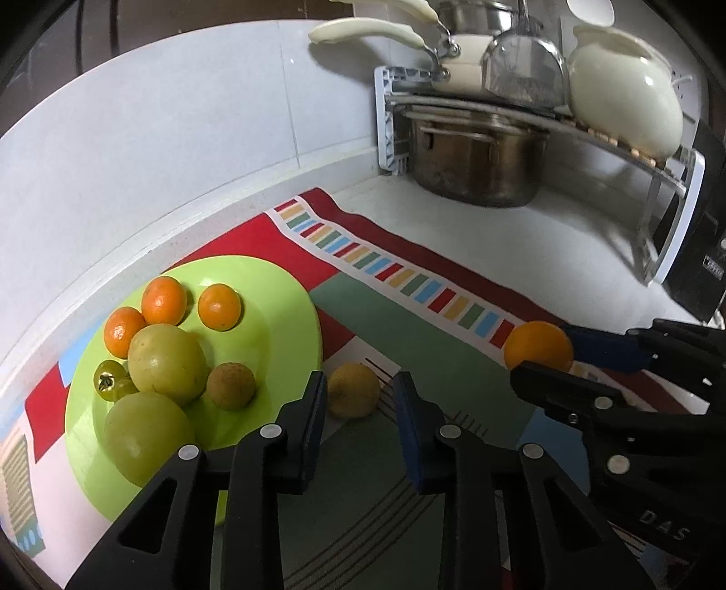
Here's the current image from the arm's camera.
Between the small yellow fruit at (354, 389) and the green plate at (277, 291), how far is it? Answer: They're about 9.3 cm apart.
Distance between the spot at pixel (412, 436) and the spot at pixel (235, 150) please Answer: Just about 30.0 cm.
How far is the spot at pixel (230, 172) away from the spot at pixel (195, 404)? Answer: Roughly 23.4 cm.
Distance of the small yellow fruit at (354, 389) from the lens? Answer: Roughly 12.8 cm.
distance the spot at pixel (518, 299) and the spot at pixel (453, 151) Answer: Estimated: 18.7 cm.
